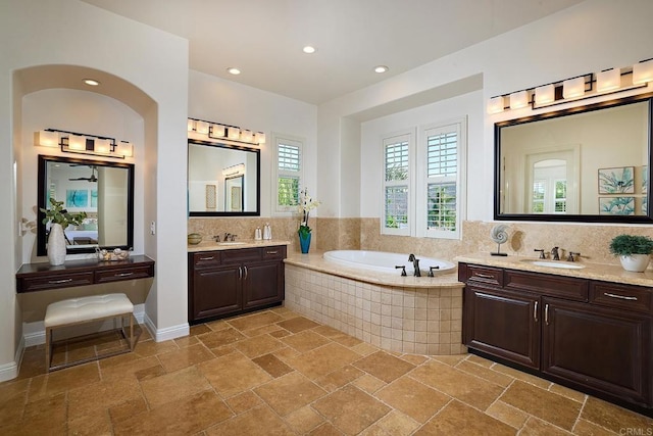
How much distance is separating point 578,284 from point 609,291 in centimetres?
18

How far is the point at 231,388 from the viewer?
2.47m

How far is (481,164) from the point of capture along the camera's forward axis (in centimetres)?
404

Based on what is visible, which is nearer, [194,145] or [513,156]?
[513,156]

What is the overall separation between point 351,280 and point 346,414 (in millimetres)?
1494

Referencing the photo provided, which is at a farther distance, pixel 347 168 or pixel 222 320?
pixel 347 168

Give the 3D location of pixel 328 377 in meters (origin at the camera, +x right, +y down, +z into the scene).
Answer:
(0.01, 1.29, 2.64)

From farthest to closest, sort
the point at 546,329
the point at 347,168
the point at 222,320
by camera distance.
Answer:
the point at 347,168
the point at 222,320
the point at 546,329

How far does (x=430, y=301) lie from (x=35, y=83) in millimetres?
4141

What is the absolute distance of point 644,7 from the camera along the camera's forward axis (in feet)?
8.28

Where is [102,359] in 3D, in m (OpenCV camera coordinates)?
(-2.00, 1.27, 2.91)

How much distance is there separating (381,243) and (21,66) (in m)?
4.49

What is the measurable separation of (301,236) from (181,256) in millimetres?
1962

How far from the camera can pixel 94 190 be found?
3.53 m

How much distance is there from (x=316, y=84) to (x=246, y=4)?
188 cm

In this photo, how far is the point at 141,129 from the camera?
149 inches

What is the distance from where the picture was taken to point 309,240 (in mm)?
5043

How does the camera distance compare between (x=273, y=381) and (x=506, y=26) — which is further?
(x=506, y=26)

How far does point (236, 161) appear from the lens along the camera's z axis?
4.65 meters

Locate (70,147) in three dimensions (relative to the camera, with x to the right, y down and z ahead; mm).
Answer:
(-2616, -721, 3334)

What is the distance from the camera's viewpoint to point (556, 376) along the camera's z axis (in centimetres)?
250

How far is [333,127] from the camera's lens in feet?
17.4

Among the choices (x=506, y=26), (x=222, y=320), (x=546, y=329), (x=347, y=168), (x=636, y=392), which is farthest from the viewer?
(x=347, y=168)
